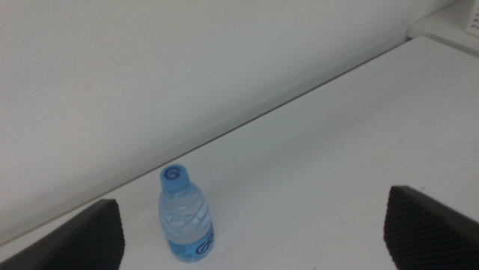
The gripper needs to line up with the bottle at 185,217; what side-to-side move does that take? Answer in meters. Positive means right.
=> -0.072
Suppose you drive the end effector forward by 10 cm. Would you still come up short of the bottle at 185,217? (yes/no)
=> Yes
